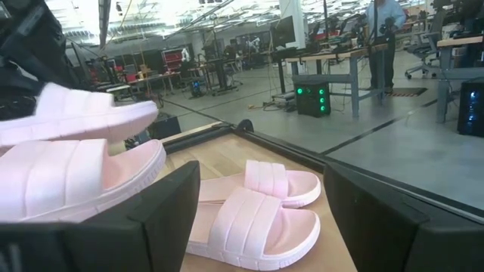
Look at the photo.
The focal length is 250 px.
Do you know how far the fingertips are from the light pink slide near 76,113 in inches? Format: JSON Answer: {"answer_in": 10.2}
